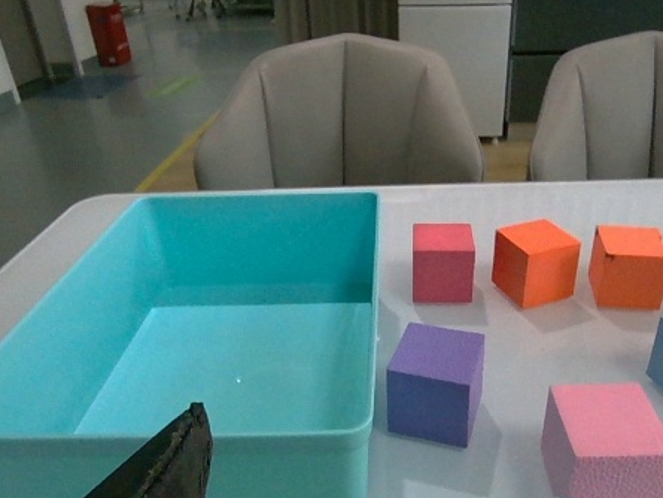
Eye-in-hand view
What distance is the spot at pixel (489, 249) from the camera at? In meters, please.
0.671 meters
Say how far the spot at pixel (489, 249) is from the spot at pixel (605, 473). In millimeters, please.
374 millimeters
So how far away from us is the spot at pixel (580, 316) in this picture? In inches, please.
21.2 inches
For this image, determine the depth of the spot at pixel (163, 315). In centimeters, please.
58.9 centimeters
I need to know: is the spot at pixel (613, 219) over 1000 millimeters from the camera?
Nope
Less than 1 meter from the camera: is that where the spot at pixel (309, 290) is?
Yep
